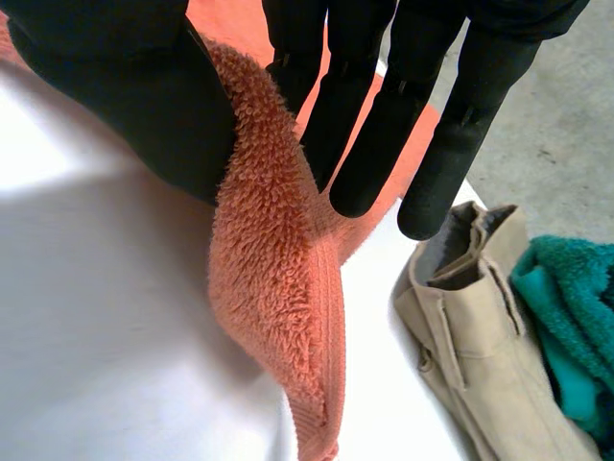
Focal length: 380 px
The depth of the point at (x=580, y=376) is 22 cm.
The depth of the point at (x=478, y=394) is 20 cm.
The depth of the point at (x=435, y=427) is 22 cm.
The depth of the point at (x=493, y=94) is 11 cm.
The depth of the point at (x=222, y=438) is 13 cm.
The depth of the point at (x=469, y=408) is 20 cm.
